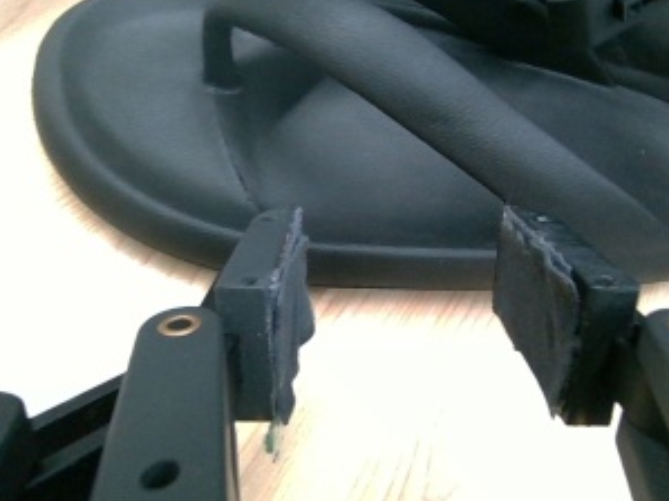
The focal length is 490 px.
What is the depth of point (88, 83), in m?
0.156
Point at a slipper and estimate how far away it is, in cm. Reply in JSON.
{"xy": [206, 126], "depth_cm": 16.1}
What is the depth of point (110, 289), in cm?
14.5
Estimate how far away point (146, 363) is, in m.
0.061
